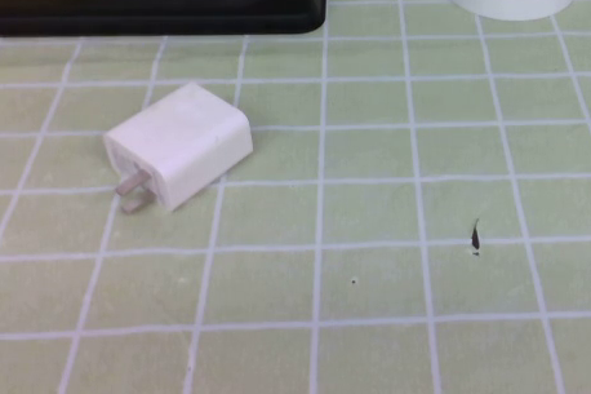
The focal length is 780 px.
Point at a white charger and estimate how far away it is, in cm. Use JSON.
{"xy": [191, 136], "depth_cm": 37.2}
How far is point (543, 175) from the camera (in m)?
0.40
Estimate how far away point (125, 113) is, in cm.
41.9
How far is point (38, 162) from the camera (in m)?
0.39
